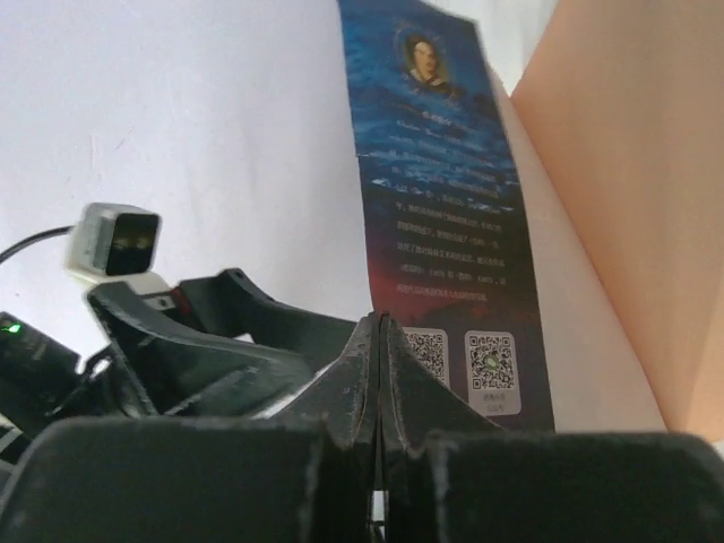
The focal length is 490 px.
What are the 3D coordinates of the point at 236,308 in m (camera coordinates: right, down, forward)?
(-0.089, 0.026, 0.354)

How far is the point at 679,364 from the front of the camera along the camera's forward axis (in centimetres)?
22.8

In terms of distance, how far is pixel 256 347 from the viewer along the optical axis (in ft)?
0.815

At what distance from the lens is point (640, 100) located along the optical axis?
230mm

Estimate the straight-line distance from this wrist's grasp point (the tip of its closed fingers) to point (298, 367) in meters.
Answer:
0.104

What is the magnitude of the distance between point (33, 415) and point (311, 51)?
20.91 inches

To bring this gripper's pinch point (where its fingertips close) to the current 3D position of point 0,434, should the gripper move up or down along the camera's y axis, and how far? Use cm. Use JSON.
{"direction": "down", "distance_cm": 8.1}

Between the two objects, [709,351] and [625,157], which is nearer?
[709,351]

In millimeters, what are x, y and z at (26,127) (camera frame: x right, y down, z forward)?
(-390, -168, 581)

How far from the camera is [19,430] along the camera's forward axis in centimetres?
29.8

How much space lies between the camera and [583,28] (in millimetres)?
258

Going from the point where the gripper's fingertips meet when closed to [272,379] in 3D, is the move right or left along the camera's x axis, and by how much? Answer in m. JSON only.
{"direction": "left", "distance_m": 0.050}

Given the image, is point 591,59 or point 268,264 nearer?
point 591,59

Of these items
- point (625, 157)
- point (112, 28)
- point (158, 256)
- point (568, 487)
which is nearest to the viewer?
point (568, 487)

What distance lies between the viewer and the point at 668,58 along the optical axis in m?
0.214

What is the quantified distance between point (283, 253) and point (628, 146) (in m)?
0.536

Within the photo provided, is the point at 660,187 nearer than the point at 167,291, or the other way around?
the point at 660,187

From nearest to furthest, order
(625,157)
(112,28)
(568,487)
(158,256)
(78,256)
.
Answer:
(568,487), (625,157), (78,256), (112,28), (158,256)

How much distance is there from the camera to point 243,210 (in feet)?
2.233

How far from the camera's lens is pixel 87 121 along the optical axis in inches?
23.51

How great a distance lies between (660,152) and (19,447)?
39.5cm

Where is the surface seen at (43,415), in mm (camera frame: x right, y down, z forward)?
(-191, 87, 299)

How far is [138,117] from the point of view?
0.612m

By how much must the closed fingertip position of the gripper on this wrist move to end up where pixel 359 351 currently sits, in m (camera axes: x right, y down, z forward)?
(-0.006, 0.001, -0.037)

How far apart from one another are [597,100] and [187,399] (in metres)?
0.268

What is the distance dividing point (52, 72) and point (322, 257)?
39.7 cm

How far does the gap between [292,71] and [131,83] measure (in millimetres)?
196
